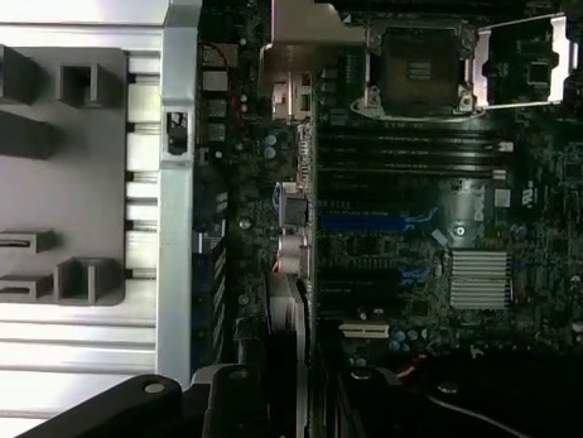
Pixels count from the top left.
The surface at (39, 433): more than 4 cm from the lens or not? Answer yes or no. yes
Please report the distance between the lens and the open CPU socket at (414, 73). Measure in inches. It's 14.9 in away.
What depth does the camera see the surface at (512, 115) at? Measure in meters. It's about 0.387 m away.
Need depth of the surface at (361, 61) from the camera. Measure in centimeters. 37.8 cm.
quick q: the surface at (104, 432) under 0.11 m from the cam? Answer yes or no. yes
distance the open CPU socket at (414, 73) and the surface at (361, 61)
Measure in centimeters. ~4.1 cm
